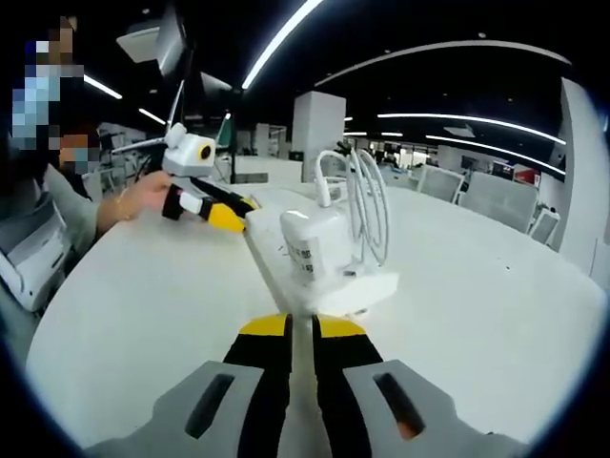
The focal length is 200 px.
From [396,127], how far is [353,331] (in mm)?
5788

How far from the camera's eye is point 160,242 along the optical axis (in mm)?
220

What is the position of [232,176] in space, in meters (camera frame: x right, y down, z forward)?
(-0.663, -0.479, 1.742)

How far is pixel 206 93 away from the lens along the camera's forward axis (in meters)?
1.256

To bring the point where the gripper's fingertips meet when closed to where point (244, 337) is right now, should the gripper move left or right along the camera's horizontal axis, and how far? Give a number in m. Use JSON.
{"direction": "left", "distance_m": 0.038}

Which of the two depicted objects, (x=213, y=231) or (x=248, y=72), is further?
(x=248, y=72)

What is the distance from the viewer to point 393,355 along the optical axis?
107 millimetres

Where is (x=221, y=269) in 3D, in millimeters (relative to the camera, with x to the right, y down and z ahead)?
(-83, 42, 188)

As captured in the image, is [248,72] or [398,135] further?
[398,135]

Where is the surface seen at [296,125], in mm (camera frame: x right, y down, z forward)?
(-178, -2618, 4698)

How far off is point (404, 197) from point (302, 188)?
0.387 m

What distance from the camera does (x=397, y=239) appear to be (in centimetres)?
29.5

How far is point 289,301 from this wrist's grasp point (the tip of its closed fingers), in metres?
0.025

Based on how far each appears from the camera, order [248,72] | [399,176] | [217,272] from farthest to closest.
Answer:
[248,72] → [399,176] → [217,272]

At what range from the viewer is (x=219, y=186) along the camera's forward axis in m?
0.289

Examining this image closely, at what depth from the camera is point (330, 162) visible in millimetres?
3833

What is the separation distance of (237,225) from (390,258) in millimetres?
196

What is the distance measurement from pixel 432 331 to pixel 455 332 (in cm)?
2.5

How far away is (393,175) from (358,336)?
287.2cm

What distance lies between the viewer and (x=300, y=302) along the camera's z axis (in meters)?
0.128

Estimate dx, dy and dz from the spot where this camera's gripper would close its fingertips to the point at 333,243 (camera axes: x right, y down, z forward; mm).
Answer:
(6, -46, -10)

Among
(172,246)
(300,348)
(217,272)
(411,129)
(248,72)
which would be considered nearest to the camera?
(300,348)

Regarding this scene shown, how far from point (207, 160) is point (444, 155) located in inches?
211.20

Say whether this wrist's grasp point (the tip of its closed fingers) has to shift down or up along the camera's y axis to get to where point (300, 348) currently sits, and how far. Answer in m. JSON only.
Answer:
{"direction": "down", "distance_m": 0.025}

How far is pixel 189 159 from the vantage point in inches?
9.24

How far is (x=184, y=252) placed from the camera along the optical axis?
20.9cm
